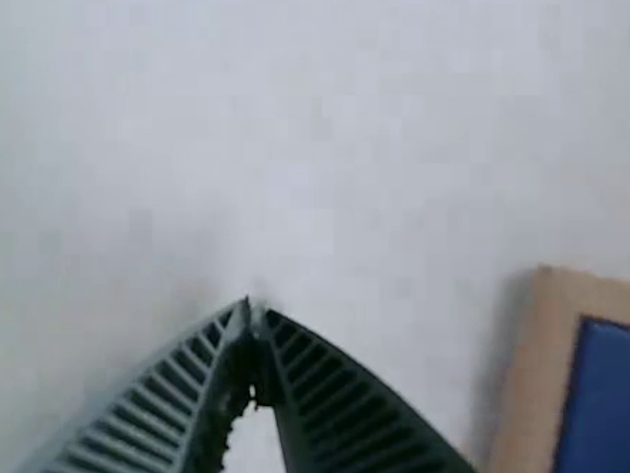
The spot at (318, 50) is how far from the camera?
14.2 centimetres.

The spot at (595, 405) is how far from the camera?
13.0 centimetres.

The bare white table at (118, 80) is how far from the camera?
13.7 centimetres.

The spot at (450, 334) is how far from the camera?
13.9 centimetres.

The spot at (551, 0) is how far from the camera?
15.0 centimetres.

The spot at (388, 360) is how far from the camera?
13.7 centimetres.

